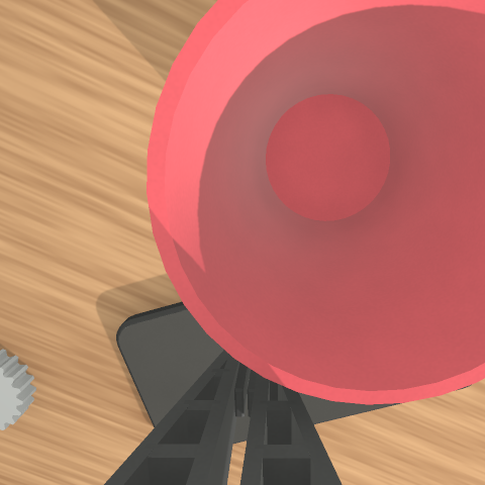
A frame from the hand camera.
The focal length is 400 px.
<question>Looking at the fingertips, which is closer: the point at (43, 448) or the cup at (382, 186)?
A: the point at (43, 448) B: the cup at (382, 186)</question>
<answer>B</answer>
<question>Camera-to-gear at (2, 384) range?
A: 97 mm B: 52 mm C: 347 mm D: 184 mm</question>
<answer>D</answer>
<question>What lateral offset do the fingertips have to make up to be aligned with the gear at (2, 384)?
A: right by 119 mm B: left by 119 mm</question>
<answer>B</answer>
<question>In the gripper frame, how far must I translate up or down so I'm aligned with the gear at (2, 384)?
A: up by 48 mm B: down by 48 mm</question>
<answer>B</answer>
